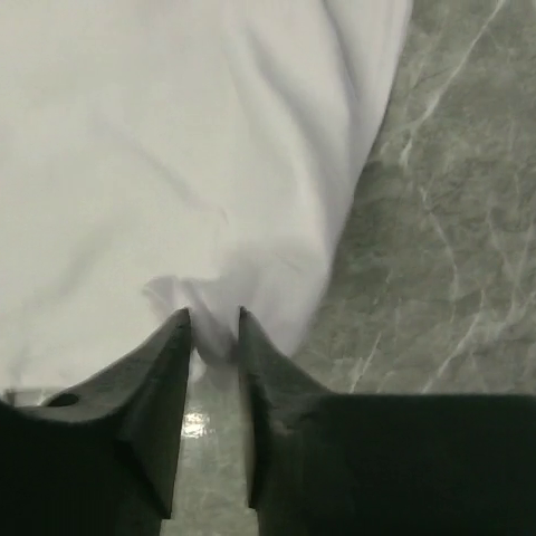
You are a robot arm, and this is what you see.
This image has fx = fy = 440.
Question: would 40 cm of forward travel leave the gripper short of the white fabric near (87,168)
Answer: no

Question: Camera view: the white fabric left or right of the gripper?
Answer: left

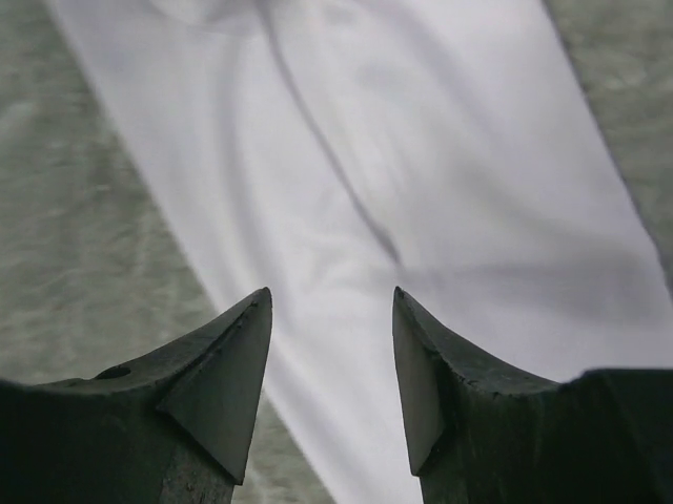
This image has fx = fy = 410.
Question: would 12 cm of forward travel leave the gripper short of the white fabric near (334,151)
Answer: no

